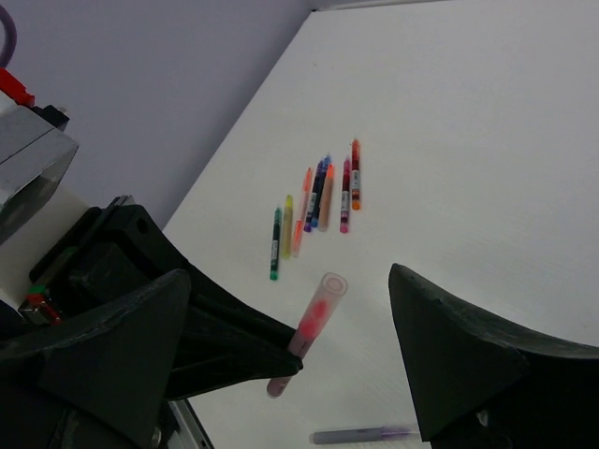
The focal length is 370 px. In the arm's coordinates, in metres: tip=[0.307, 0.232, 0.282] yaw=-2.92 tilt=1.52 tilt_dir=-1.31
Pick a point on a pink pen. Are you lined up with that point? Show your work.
Pink pen: pixel (331, 289)
Spot straight below the gripper: (333, 304)
Error right in the picture ~ 0.002 m
Error up in the picture ~ 0.007 m
Picture right, in the arm's axes = (cos(yaw), sin(yaw)) = (cos(-2.92), sin(-2.92)) = (-0.976, -0.220)
Picture up, in the arm's axes = (-sin(yaw), cos(yaw)) = (0.220, -0.976)
Move = error right * picture right + error up * picture up = 0.002 * (-0.976, -0.220) + 0.007 * (0.220, -0.976) = (0.000, -0.007) m
New position = tip + move = (0.307, 0.232) + (0.000, -0.007) = (0.307, 0.225) m
Length of the move = sqrt(0.000**2 + (-0.007)**2) = 0.007 m
Lined up (within 0.02 m)? 0.007 < 0.02, so yes
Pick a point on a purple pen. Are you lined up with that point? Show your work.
Purple pen: pixel (387, 432)
Spot straight below the gripper: (333, 304)
Error right in the picture ~ -0.075 m, ignoring height (the point only appears right of the landing spot because of the viewpoint)
Error up in the picture ~ -0.026 m
Picture right, in the arm's axes = (cos(yaw), sin(yaw)) = (cos(-2.92), sin(-2.92)) = (-0.976, -0.220)
Picture up, in the arm's axes = (-sin(yaw), cos(yaw)) = (0.220, -0.976)
Move = error right * picture right + error up * picture up = -0.075 * (-0.976, -0.220) + (-0.026) * (0.220, -0.976) = (0.067, 0.042) m
New position = tip + move = (0.307, 0.232) + (0.067, 0.042) = (0.374, 0.274) m
Length of the move = sqrt(0.067**2 + 0.042**2) = 0.079 m
Lined up (within 0.02 m)? 0.079 >= 0.02, so no
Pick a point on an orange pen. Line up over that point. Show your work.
Orange pen: pixel (298, 233)
Spot straight below the gripper: (333, 304)
Error right in the picture ~ -0.166 m
Error up in the picture ~ 0.228 m
Picture right, in the arm's axes = (cos(yaw), sin(yaw)) = (cos(-2.92), sin(-2.92)) = (-0.976, -0.220)
Picture up, in the arm's axes = (-sin(yaw), cos(yaw)) = (0.220, -0.976)
Move = error right * picture right + error up * picture up = -0.166 * (-0.976, -0.220) + 0.228 * (0.220, -0.976) = (0.212, -0.186) m
New position = tip + move = (0.307, 0.232) + (0.212, -0.186) = (0.519, 0.046) m
Length of the move = sqrt(0.212**2 + (-0.186)**2) = 0.282 m
Lined up before moving (within 0.02 m)? 0.282 >= 0.02, so no
